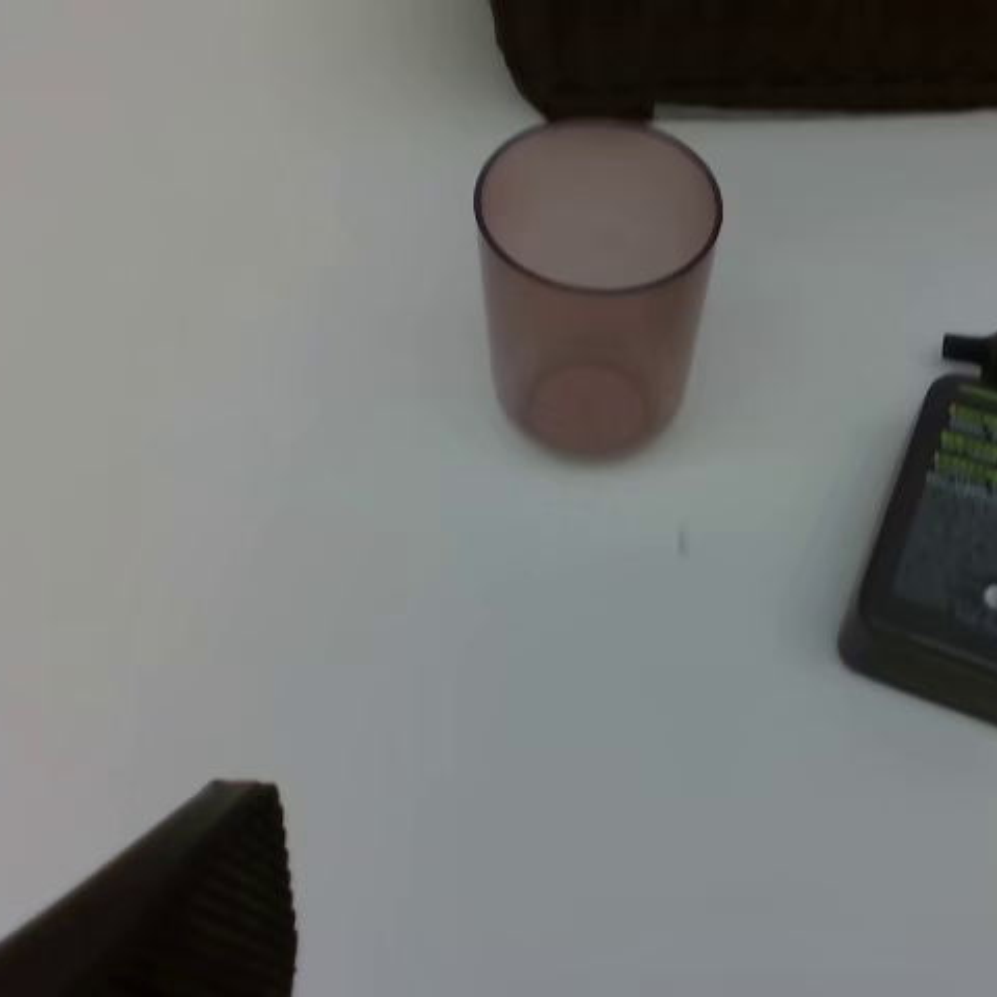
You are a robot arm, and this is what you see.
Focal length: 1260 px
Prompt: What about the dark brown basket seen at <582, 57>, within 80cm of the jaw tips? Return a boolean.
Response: true

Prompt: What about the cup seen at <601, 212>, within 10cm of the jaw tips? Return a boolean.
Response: false

